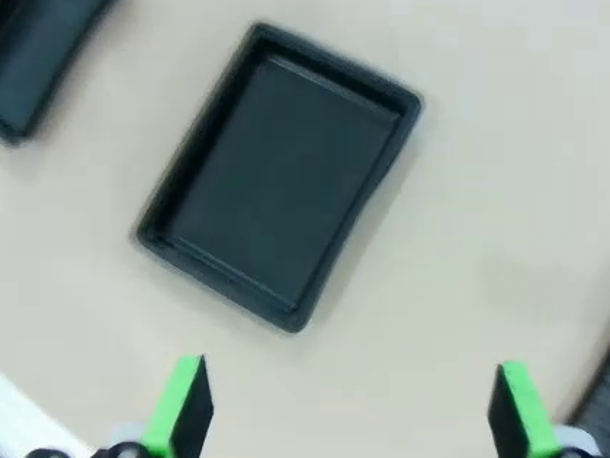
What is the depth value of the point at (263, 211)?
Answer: about 382 mm
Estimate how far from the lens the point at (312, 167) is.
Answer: about 380 mm
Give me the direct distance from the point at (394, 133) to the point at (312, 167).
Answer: about 65 mm
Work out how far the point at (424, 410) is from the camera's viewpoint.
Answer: about 357 mm
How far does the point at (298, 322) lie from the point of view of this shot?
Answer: about 343 mm
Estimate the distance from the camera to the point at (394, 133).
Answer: about 363 mm
